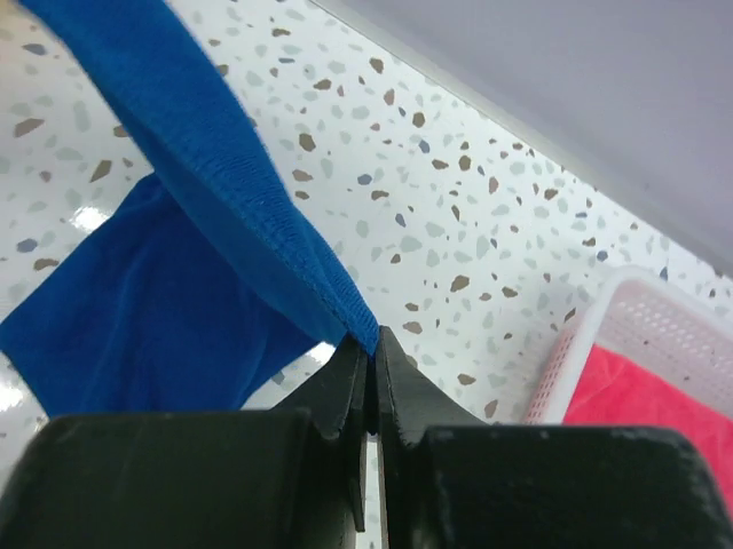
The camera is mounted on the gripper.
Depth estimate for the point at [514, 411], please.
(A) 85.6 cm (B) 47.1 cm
B
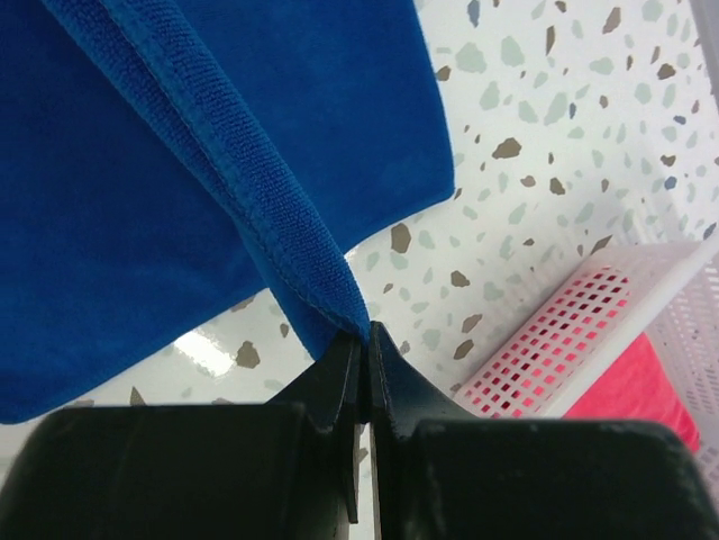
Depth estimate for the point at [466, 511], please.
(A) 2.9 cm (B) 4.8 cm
A
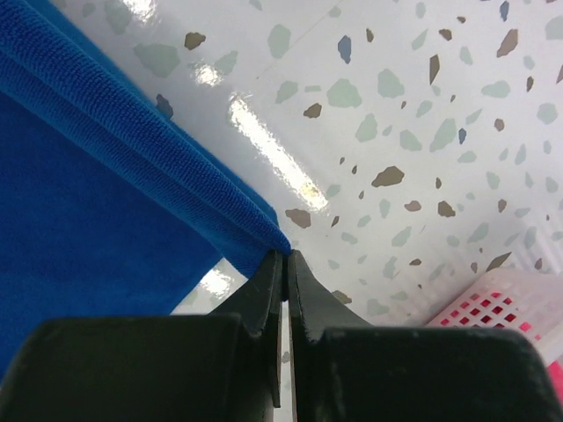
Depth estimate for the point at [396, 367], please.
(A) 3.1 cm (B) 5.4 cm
A
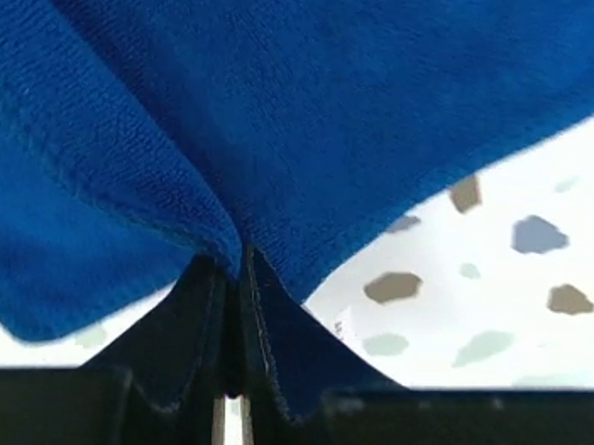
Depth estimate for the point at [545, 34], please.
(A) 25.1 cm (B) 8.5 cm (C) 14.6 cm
C
